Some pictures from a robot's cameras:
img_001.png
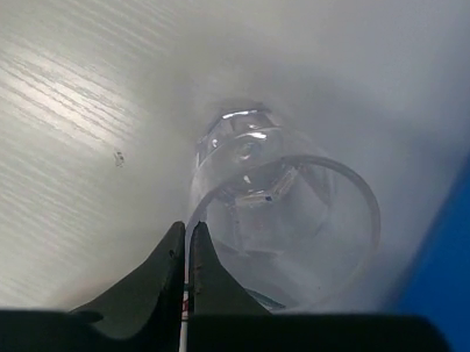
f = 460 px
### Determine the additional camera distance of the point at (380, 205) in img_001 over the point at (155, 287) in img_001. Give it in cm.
15.3

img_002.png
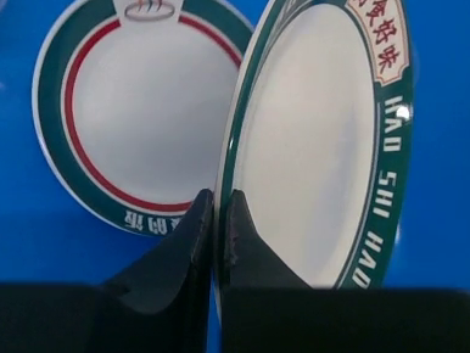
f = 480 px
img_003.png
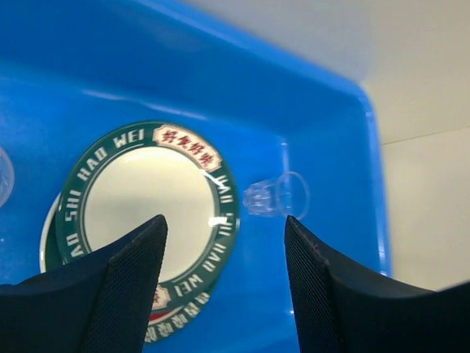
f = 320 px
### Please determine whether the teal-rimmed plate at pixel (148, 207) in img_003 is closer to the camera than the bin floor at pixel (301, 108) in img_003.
yes

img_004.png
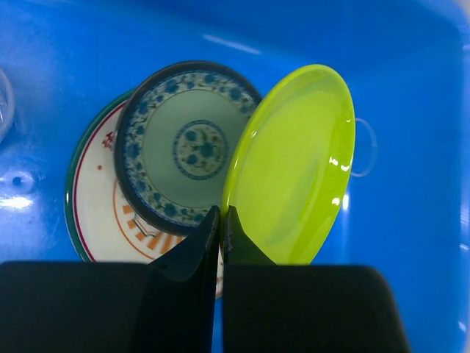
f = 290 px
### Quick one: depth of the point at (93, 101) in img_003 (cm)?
33.6

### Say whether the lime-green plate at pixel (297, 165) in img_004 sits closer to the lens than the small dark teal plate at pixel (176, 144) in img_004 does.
yes

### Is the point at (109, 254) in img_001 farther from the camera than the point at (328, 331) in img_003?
yes

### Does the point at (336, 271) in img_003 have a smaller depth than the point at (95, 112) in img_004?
yes

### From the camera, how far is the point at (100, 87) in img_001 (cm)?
21.1

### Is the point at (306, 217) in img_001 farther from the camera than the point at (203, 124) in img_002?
no

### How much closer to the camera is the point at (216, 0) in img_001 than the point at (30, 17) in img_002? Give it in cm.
11.8

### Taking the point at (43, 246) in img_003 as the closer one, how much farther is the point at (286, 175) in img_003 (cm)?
23.9

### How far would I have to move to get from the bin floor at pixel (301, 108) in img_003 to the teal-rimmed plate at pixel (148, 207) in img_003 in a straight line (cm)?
24.4

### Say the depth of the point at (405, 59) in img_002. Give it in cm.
25.5

